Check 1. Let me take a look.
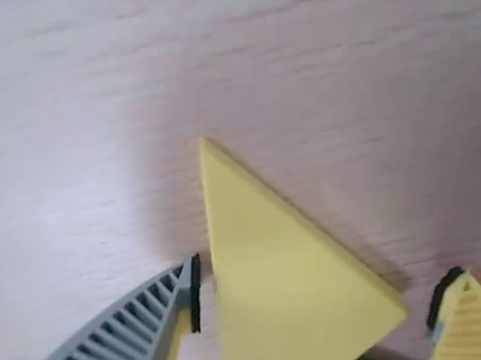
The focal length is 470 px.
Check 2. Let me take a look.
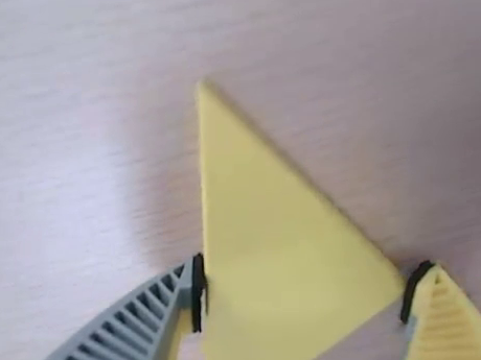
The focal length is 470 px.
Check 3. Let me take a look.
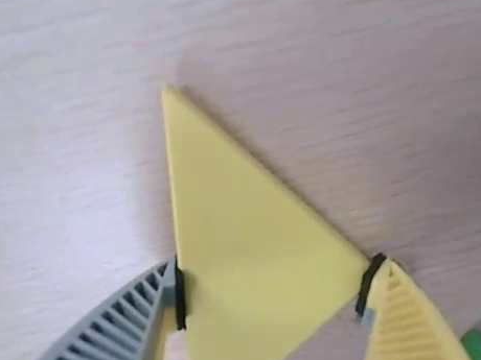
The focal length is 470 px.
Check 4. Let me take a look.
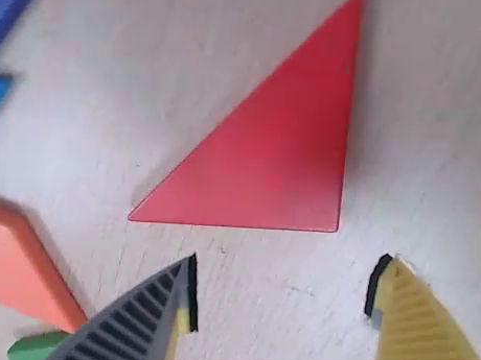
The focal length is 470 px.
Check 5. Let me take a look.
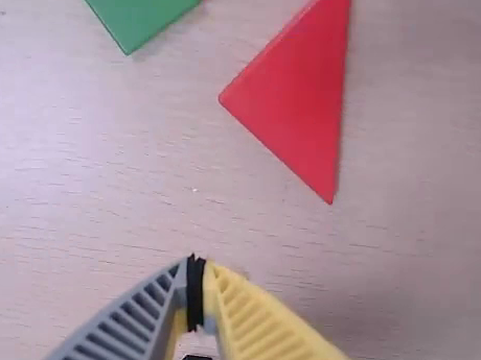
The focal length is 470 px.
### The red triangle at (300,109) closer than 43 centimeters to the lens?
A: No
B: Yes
B

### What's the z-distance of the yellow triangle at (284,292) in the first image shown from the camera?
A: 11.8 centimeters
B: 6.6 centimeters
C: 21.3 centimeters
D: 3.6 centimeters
A

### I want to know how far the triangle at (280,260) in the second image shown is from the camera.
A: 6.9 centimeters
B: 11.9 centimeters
B

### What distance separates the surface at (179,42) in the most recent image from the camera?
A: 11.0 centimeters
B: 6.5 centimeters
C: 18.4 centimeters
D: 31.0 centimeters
C

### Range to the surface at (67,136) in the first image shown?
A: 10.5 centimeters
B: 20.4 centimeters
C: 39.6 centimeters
A

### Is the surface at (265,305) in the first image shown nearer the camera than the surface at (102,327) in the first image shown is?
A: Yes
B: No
B

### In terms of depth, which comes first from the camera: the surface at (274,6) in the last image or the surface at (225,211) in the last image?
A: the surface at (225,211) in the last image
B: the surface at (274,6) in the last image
B

